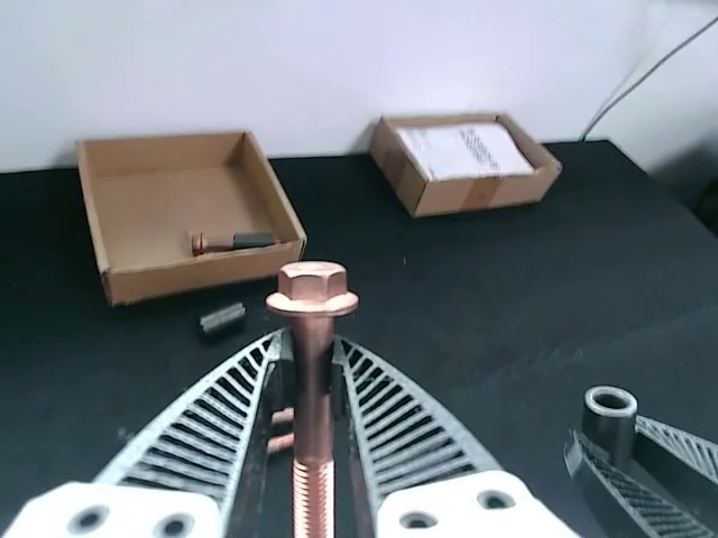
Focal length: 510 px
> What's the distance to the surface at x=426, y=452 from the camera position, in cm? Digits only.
8.8
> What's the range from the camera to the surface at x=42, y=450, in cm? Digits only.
31.1
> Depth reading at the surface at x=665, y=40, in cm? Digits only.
72.9
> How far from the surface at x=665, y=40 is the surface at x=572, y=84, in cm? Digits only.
15.9
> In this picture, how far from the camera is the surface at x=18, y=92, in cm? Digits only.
42.8
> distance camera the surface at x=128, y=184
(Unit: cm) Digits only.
48.3
